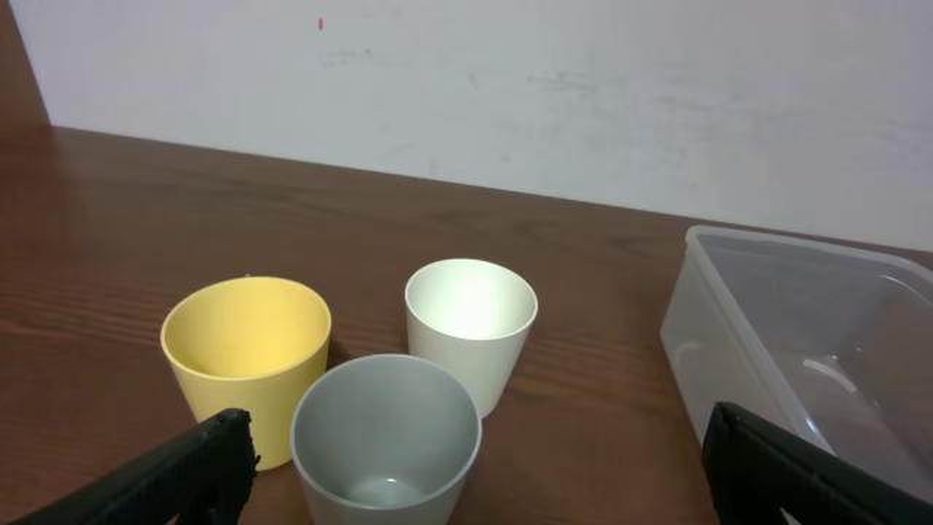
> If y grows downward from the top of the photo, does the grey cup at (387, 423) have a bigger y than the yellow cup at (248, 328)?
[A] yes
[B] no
[A] yes
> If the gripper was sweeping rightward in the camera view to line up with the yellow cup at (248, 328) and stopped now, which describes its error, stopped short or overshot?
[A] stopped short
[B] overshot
[B] overshot
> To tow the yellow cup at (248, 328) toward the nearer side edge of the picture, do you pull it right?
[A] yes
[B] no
[B] no
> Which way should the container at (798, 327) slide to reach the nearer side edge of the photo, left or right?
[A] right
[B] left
[A] right
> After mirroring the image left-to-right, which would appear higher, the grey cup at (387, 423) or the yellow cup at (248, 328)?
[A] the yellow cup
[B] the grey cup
[A] the yellow cup
